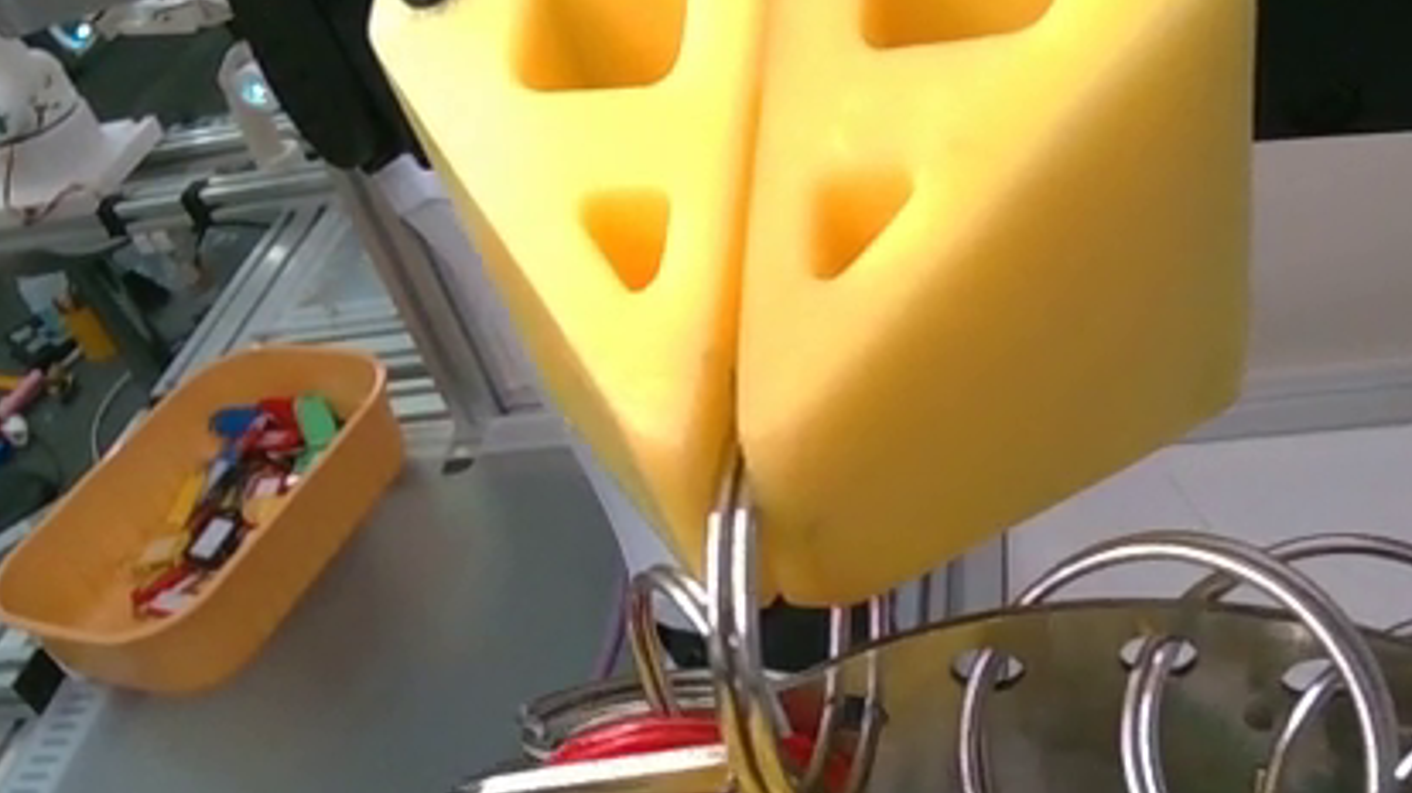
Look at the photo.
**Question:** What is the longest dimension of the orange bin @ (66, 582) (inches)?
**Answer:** 9.8 in.

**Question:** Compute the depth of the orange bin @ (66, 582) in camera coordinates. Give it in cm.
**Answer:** 78.3 cm.

